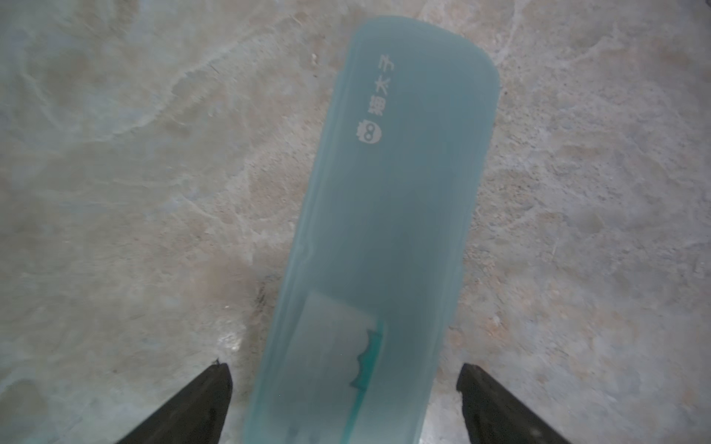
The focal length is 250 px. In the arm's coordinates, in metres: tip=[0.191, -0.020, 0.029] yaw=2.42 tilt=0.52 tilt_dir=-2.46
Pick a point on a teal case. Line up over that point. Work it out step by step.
Teal case: pixel (334, 370)
Where the gripper would land: (345, 362)
Offset right in the image ≈ -0.004 m
Offset up in the image ≈ -0.003 m
Image right, in the arm's axes = (cos(yaw), sin(yaw)) = (cos(2.42), sin(2.42)) = (-0.751, 0.661)
Image up, in the arm's axes = (-sin(yaw), cos(yaw)) = (-0.661, -0.751)
Move = offset right · image right + offset up · image up = -0.004 · (-0.751, 0.661) + (-0.003) · (-0.661, -0.751) = (0.005, 0.000) m
New position = tip + move = (0.191, -0.020) + (0.005, 0.000) = (0.196, -0.020) m
Distance to move = √(0.005² + 0.000²) = 0.005 m
Already lined up (within 0.02 m)? 0.005 < 0.02, so yes
